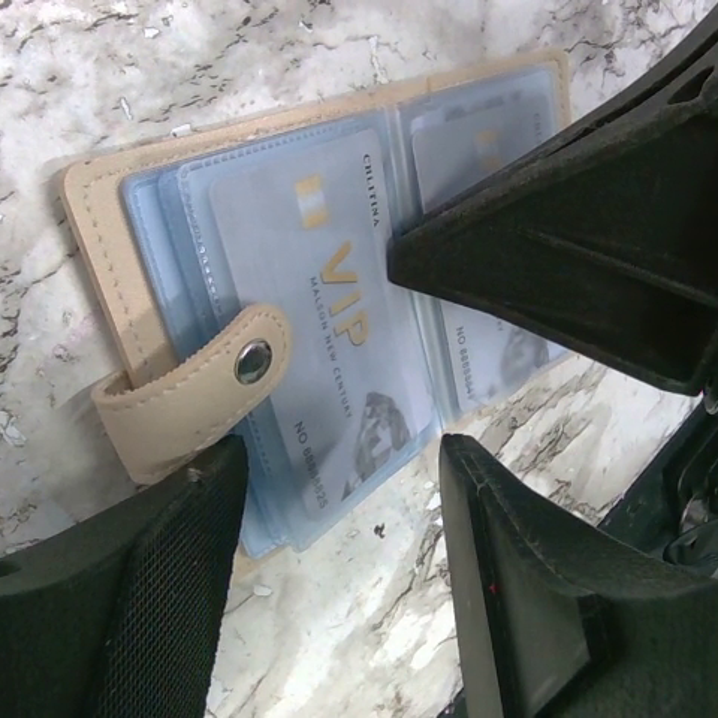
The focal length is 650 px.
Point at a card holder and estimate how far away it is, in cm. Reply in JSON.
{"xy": [238, 220], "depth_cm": 14.2}
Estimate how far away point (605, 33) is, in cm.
22.6
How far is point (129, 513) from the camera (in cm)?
9.5
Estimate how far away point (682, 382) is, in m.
0.148
